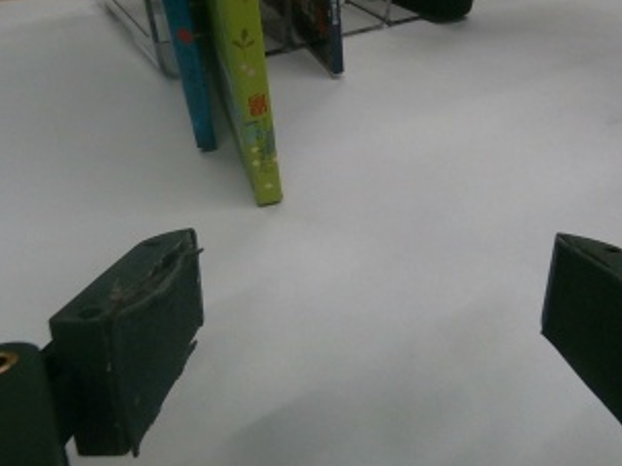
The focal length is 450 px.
Question: From the camera, how far is pixel (341,393)? (in m) Round it. Digits only.
Answer: 0.12

Question: Need to know if pixel (547,267) is further from the camera than pixel (3,50).
Answer: nope

Question: distance from camera to pixel (588,72)? (in m) Round it. Digits only.
Answer: 0.27

Question: Could you estimate how far pixel (228,120) is from the camera? (in m) Round it. Digits only.
Answer: 0.21

